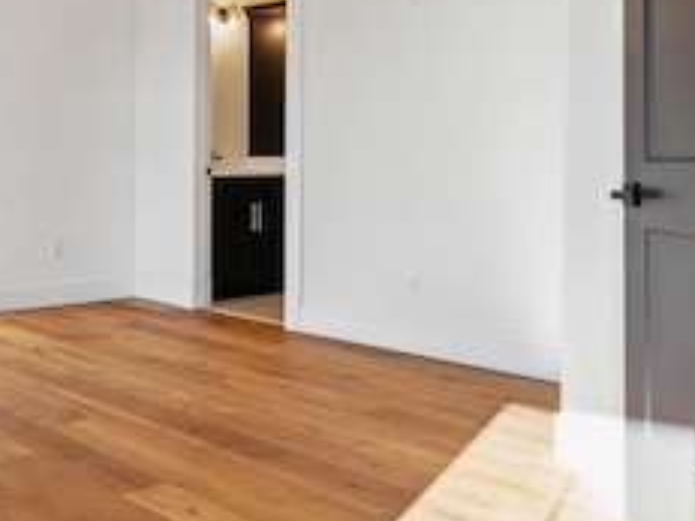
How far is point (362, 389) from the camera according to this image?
398 centimetres

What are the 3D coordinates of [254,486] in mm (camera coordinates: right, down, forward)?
(-284, 653, 2697)

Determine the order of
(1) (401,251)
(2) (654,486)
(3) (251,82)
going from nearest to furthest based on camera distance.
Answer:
(2) (654,486) < (1) (401,251) < (3) (251,82)

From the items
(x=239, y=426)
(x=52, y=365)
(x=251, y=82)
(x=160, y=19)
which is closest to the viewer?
(x=239, y=426)

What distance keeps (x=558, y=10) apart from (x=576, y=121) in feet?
5.11

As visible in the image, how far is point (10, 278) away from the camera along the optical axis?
5.49 m

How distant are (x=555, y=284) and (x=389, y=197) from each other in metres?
0.96

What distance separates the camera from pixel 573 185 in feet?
9.57

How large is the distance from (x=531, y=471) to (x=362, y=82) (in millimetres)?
2506

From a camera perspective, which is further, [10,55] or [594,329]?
[10,55]

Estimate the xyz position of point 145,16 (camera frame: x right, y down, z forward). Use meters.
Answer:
(-1.39, -1.69, 6.12)

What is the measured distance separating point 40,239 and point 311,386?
2.55m

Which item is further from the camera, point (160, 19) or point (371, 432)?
point (160, 19)

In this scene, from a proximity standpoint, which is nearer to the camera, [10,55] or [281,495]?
[281,495]

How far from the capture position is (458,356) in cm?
465

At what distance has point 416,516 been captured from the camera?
8.45 feet

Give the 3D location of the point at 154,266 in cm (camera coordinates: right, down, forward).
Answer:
(-133, 4, 615)

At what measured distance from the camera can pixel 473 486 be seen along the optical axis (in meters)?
2.87

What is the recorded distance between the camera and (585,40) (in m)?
2.82

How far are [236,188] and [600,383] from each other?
381cm

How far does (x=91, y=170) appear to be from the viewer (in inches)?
233

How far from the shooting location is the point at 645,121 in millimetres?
2512

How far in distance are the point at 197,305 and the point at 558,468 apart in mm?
3258
